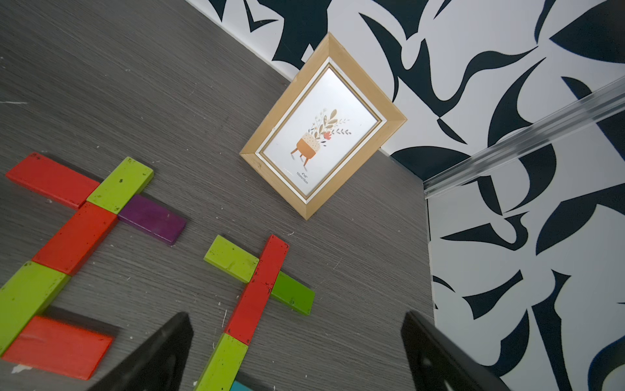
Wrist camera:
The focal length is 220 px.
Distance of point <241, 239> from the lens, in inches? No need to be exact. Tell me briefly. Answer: In this image, the depth of point <241, 239> is roughly 12 in.
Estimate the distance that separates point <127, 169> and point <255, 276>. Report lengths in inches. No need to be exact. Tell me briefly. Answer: Measured point to point, point <127, 169> and point <255, 276> are 7 in apart.
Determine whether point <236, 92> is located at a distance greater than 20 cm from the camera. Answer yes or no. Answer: yes
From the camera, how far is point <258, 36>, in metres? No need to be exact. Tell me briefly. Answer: Point <258, 36> lies at roughly 0.46 m from the camera.
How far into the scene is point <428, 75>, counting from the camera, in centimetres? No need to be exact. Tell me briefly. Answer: The estimated depth of point <428, 75> from the camera is 44 cm.
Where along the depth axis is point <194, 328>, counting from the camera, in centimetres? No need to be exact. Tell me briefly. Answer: In this image, the depth of point <194, 328> is roughly 23 cm.
